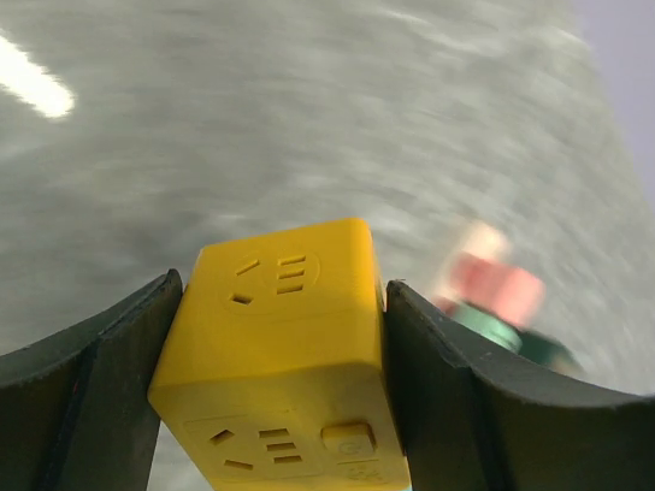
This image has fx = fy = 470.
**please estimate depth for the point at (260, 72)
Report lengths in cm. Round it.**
29 centimeters

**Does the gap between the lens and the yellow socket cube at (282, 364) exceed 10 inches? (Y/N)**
N

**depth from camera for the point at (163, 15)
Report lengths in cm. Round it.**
25 centimeters

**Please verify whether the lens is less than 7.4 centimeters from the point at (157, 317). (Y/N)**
N

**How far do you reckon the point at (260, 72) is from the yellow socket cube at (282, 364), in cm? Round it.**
23 centimeters

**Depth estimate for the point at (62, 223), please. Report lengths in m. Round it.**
0.24 meters

